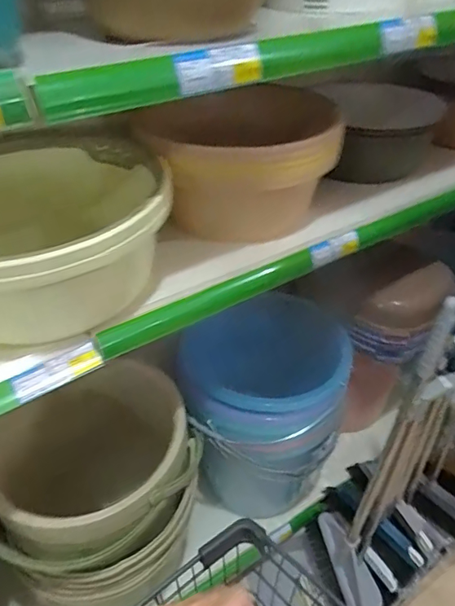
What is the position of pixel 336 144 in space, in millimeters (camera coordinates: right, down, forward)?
(161, -234, 710)

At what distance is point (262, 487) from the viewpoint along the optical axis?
128.6cm

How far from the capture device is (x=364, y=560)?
116.3cm

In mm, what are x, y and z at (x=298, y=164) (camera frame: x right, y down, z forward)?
(105, -204, 708)

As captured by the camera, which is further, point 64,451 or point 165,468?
point 64,451

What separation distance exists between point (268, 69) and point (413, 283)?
0.683 meters

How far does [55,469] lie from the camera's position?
1081 millimetres

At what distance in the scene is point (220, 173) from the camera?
0.692 metres

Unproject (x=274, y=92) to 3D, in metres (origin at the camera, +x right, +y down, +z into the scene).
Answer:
(0.082, -0.369, 0.843)

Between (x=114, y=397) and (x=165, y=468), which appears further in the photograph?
(x=114, y=397)

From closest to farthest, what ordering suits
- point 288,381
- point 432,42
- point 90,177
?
point 432,42 → point 90,177 → point 288,381

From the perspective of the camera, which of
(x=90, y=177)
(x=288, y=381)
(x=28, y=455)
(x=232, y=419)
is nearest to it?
(x=90, y=177)

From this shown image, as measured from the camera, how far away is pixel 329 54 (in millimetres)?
560

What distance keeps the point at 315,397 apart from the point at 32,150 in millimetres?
672

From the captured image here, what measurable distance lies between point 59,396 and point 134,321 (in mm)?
526

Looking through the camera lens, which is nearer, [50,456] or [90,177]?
[90,177]

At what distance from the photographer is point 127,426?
3.670ft

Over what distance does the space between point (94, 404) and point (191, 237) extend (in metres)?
0.513

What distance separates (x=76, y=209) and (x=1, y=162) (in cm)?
13.4

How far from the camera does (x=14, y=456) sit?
105.0 centimetres

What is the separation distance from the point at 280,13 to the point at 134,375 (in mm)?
765

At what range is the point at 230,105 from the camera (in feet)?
2.774

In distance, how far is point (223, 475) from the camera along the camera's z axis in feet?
4.249
